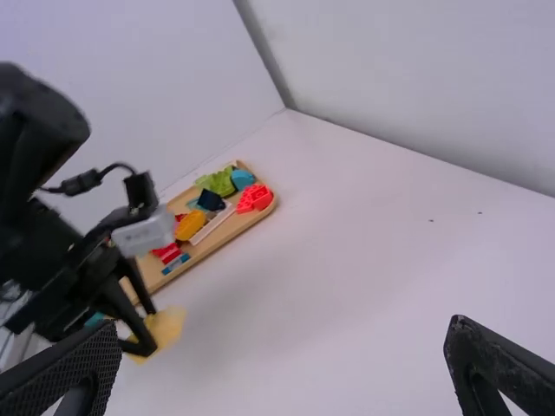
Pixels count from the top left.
point (x=159, y=230) depth value: 26.3 centimetres
point-to-point distance point (x=29, y=363)–point (x=245, y=162): 70.4 centimetres
point (x=29, y=363) observed depth: 6.8 centimetres
point (x=492, y=133) z-depth: 38.3 centimetres
depth reading for point (x=441, y=62): 39.1 centimetres
farther of point (x=245, y=162) and point (x=388, y=47): point (x=245, y=162)
